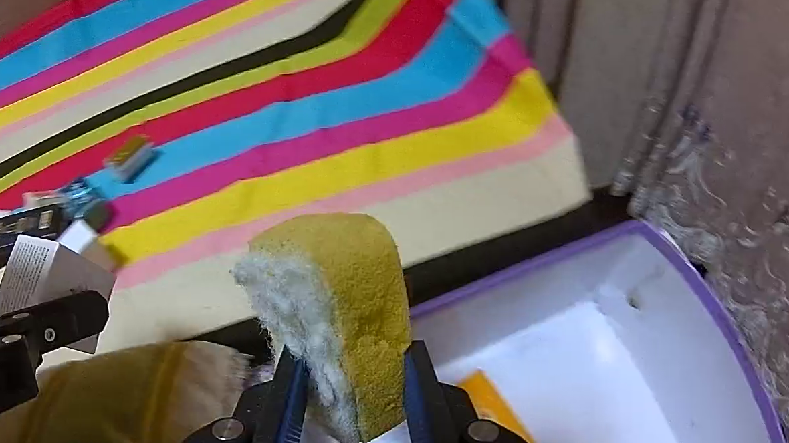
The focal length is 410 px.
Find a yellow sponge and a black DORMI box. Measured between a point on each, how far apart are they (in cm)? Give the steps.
Yellow sponge: pixel (323, 280), depth ≈ 9.6 cm
Black DORMI box: pixel (45, 223), depth ≈ 25.7 cm
Gap across the image ≈ 23.6 cm
Depth gap = 25.7 - 9.6 = 16.1 cm
Total distance = √(gap across the image² + depth gap²) = √(23.6² + 16.1²) = 28.6 cm
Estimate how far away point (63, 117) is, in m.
0.467
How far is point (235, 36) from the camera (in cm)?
50.7
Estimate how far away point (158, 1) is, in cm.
52.1
